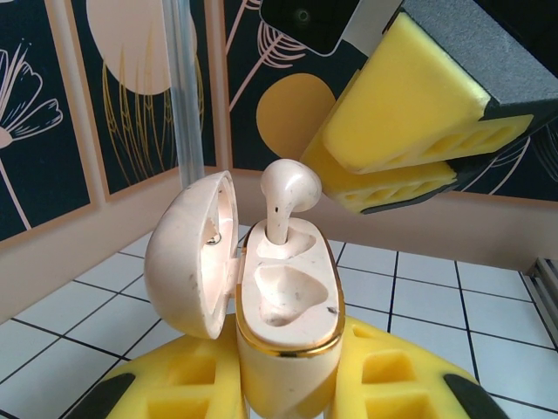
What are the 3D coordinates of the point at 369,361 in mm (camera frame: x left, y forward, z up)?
(-21, 78, -34)

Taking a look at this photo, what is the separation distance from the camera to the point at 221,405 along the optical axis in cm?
6.4

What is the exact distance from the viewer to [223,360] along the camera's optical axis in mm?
76

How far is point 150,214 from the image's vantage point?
2.405 ft

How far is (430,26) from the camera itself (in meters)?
0.088

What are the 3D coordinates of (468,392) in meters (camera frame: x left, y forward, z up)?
(-0.037, 0.066, -0.035)

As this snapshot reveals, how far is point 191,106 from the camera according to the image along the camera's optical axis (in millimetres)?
764

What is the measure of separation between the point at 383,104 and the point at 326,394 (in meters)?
0.071

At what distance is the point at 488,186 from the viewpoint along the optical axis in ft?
2.043

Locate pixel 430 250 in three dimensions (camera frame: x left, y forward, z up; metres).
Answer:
(-0.311, 0.698, -0.080)

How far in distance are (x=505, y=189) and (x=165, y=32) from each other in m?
0.724

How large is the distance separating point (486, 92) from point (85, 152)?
60.8 cm

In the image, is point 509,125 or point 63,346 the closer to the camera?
point 509,125

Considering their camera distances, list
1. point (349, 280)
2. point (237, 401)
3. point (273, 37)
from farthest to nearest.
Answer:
point (273, 37) → point (349, 280) → point (237, 401)

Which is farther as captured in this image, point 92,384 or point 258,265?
point 92,384

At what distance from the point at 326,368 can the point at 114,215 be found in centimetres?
65.0

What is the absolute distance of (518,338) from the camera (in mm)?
445

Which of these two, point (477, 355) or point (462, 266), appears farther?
point (462, 266)

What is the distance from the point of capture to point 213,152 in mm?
804

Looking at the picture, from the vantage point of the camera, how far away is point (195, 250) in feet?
0.238

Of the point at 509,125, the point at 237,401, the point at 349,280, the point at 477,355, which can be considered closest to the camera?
the point at 237,401

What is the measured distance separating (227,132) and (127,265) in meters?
0.353

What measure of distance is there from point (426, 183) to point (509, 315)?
477 millimetres
